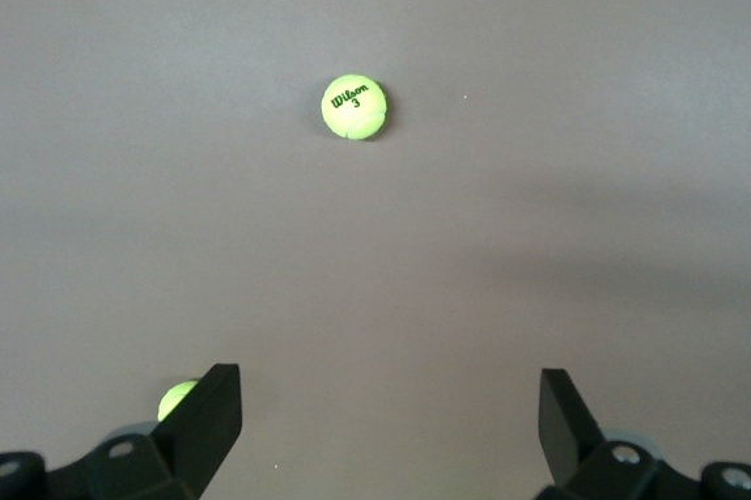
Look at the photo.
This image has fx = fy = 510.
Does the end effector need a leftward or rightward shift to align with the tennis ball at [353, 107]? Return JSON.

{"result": "left"}

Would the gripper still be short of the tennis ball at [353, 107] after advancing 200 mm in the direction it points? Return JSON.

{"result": true}

